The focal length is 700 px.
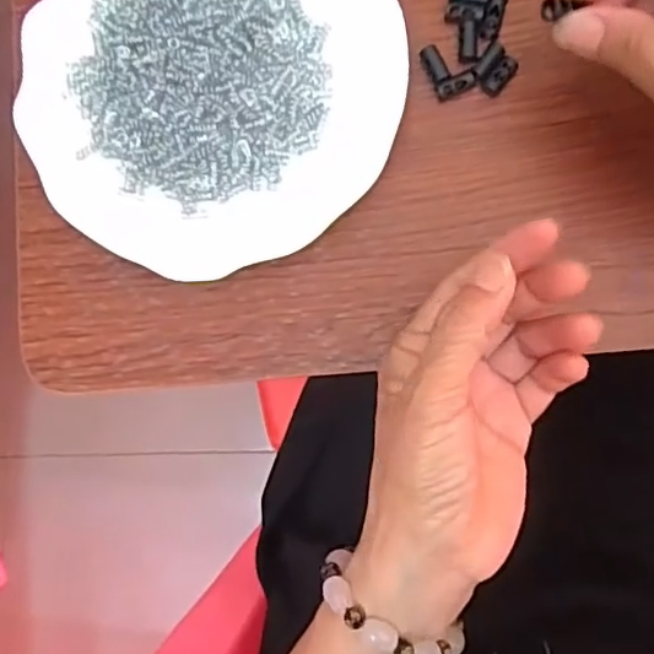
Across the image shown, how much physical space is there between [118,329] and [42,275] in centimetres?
4.8

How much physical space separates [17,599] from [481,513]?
807 mm

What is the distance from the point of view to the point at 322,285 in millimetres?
349

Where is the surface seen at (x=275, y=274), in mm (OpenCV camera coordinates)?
(-26, -27, 349)

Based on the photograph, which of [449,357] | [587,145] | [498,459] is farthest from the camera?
[587,145]

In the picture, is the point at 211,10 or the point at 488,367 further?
the point at 211,10

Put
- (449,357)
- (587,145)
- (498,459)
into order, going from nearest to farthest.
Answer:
(449,357) → (498,459) → (587,145)

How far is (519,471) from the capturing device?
0.978ft

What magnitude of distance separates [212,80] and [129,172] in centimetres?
6.1

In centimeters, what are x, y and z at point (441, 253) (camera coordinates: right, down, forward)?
(5.6, -3.6, 34.1)

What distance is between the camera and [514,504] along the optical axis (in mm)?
289

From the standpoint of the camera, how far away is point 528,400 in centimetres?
30.6

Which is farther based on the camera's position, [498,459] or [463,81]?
[463,81]

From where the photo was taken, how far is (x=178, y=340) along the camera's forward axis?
34.5 centimetres

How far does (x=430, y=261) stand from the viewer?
1.121 ft

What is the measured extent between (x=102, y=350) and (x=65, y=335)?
2.1 cm

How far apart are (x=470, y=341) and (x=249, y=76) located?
0.582ft

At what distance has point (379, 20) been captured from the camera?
324mm

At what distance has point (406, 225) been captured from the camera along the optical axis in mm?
342

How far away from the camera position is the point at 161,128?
0.338m

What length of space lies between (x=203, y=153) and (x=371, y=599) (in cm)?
21.3

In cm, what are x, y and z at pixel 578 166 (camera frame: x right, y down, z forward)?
(11.9, -7.6, 32.6)
